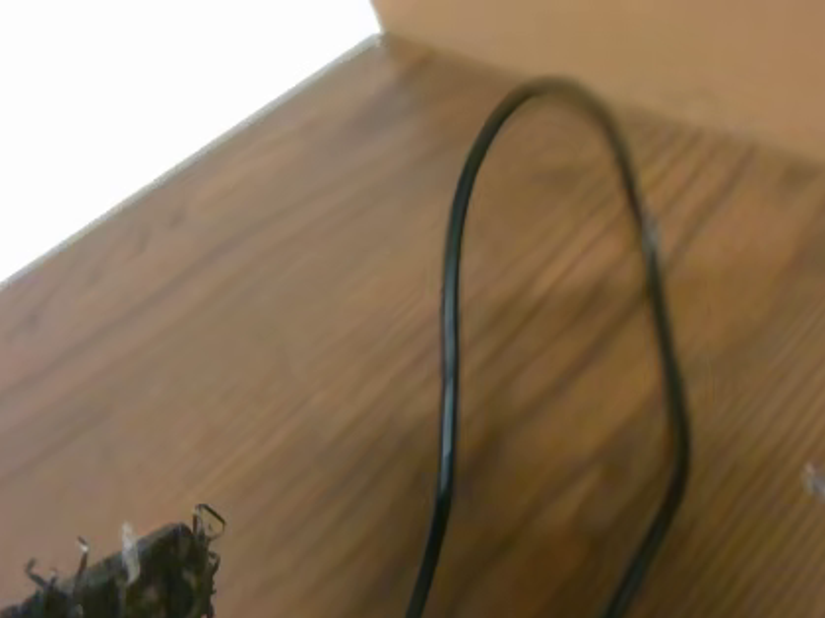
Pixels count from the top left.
- the wooden side board seen at (193, 365) lateral side vs the fingertips: Left
- the wooden side board seen at (193, 365) ahead of fingertips along the tool axis: 170 millimeters
